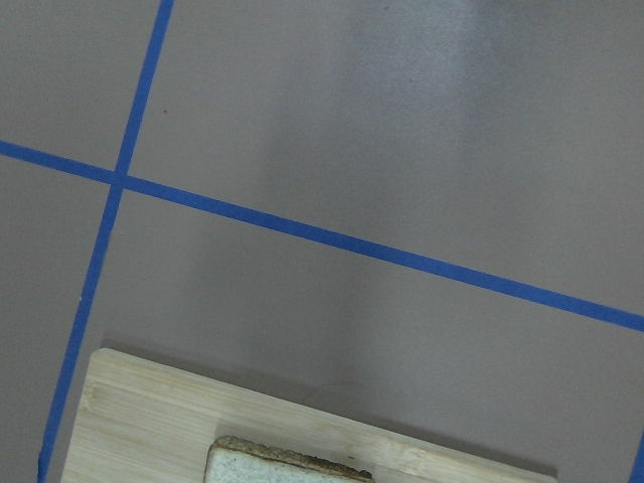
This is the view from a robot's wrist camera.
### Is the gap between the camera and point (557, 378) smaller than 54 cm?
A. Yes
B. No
A.

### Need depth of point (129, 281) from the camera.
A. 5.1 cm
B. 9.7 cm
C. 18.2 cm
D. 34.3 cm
D.

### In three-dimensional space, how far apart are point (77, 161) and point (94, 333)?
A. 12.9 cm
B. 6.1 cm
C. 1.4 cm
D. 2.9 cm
A.

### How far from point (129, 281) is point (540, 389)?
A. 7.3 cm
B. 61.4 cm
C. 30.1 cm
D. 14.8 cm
C.

